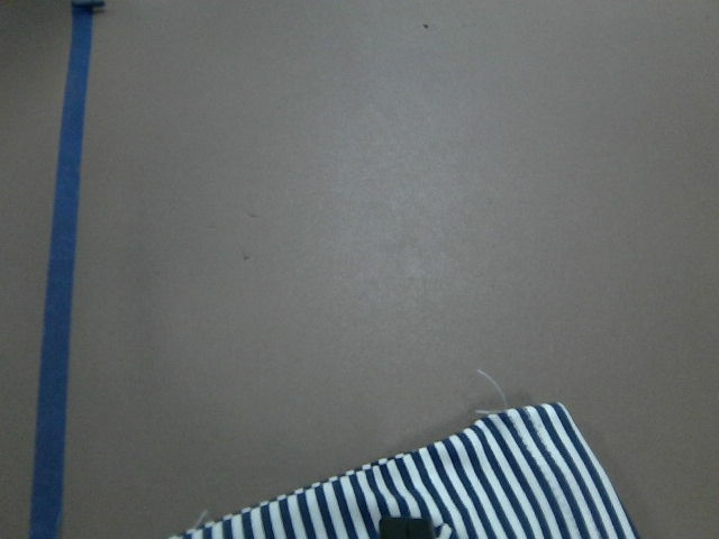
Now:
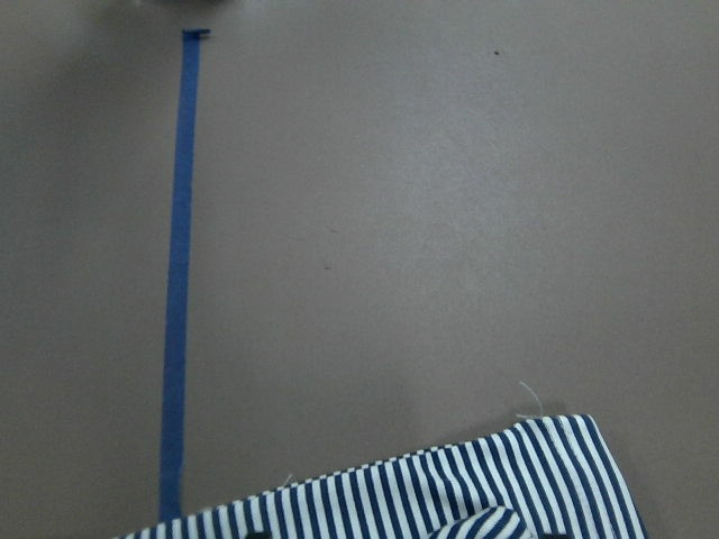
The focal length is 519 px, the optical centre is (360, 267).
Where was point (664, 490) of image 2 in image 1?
[651, 484]
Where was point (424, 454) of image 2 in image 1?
[370, 468]
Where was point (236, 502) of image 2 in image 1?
out of view
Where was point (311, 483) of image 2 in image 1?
[231, 519]
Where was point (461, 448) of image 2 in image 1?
[414, 456]
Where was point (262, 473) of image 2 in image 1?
[167, 514]
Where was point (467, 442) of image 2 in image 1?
[422, 449]
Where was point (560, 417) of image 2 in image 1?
[526, 408]
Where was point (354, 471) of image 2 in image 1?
[285, 498]
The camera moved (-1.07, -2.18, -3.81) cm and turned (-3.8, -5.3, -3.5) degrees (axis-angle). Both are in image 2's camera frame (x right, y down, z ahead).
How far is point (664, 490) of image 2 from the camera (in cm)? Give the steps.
Match in image 1: (651, 484)
Lens distortion: small
With the camera's turn undone = (651, 484) rotated by (3.8, 5.3, 3.5) degrees = (695, 475)
Disparity in x = 695 - 664 = 31 px
Pixels from centre = 695 - 360 = 335 px
Depth = (focal length · move right - pixels from centre · move ahead) / disparity = (519 · (-1.07) - 335 · (-3.81)) / 31 = (-555.33 - (-1276.35)) / 31 = 721.02 / 31 = 23.3 cm
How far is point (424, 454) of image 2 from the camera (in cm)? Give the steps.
Match in image 1: (370, 468)
Lens distortion: small
With the camera's turn undone = (370, 468) rotated by (3.8, 5.3, 3.5) degrees = (406, 432)
Disparity in y = 432 - 454 = -22 px
Pixels from centre = 432 - 267 = 165 px
Depth = (focal length · move down - pixels from centre · move ahead) / disparity = (519 · (-2.18) - 165 · (-3.81)) / (-22) = (-1131.42 - (-628.65)) / (-22) = -502.77 / (-22) = 22.9 cm
